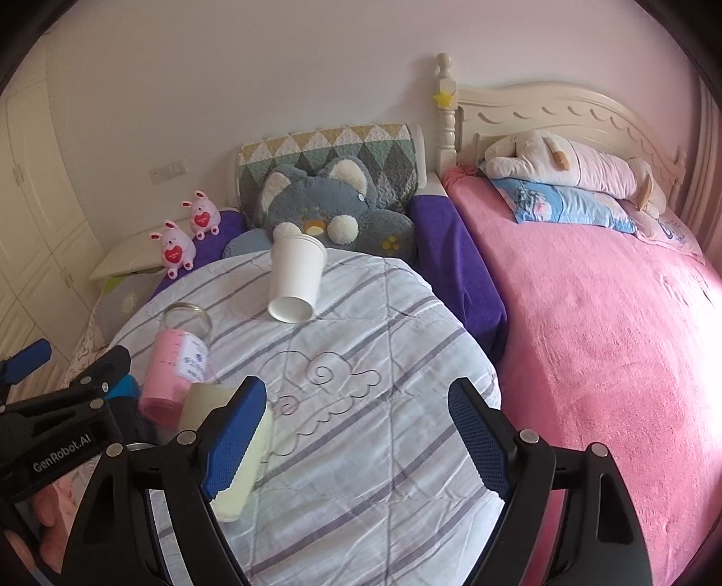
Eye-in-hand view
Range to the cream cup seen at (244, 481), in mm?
172 millimeters
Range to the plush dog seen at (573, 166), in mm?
686 millimeters
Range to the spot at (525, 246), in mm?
634 millimeters
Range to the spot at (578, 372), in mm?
380 millimeters
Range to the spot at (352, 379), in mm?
268 millimeters
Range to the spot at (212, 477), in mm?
61 millimeters
